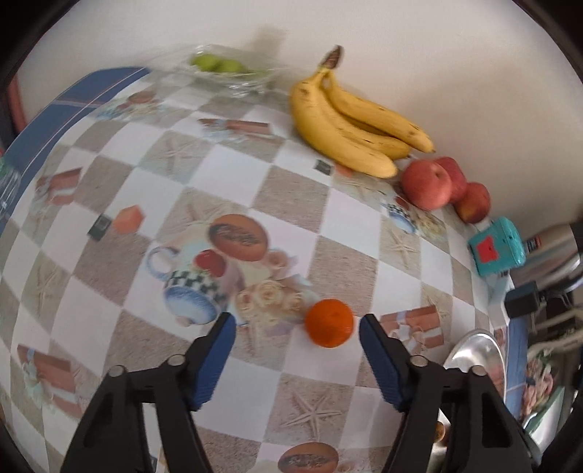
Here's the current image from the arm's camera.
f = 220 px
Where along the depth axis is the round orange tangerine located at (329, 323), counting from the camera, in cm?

14.6 cm.

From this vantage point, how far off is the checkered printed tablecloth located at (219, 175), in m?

0.195 m.

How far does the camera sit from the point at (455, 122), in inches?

10.2 in.

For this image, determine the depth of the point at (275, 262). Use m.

0.181 m.

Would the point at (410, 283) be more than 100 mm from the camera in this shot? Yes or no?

Yes.

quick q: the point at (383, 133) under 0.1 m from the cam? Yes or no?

No.

